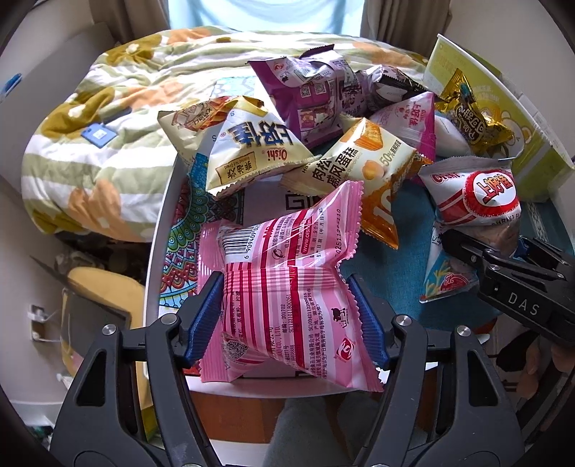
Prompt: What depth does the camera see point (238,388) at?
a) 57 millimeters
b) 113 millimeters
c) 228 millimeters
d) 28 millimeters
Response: b)

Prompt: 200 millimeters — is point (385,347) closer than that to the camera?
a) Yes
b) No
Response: a)

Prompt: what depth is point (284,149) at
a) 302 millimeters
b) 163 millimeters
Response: b)

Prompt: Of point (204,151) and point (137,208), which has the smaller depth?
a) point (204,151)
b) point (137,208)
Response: a)

